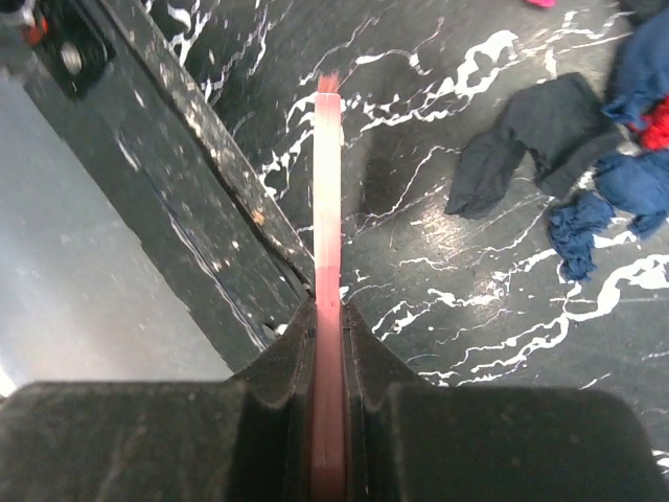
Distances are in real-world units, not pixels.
how far between point (x=93, y=346) and point (x=119, y=282)
No need to be exact.
Answer:
0.11 metres.
In this image, which is closer: point (x=119, y=282) or point (x=643, y=220)?
Answer:
Point (x=643, y=220).
Find which of point (x=290, y=229) and point (x=104, y=232) lies farther from the camera.
Answer:
Point (x=104, y=232).
So is point (x=572, y=201) further from the camera than 0.2 metres, would you say?
Answer:
Yes.
Tell me the distance from the viewpoint to point (x=93, y=346). No need to be exact.
Answer:
0.49 metres.
Point (x=294, y=264) — depth? No need to be exact.
Answer:
0.35 metres.
what's the real distance point (x=294, y=264) to point (x=572, y=201)
No need to be exact.
Answer:
0.21 metres.
Find the real distance, not the image one, between point (x=643, y=220) and point (x=290, y=229). No need to be exact.
Answer:
0.24 metres.
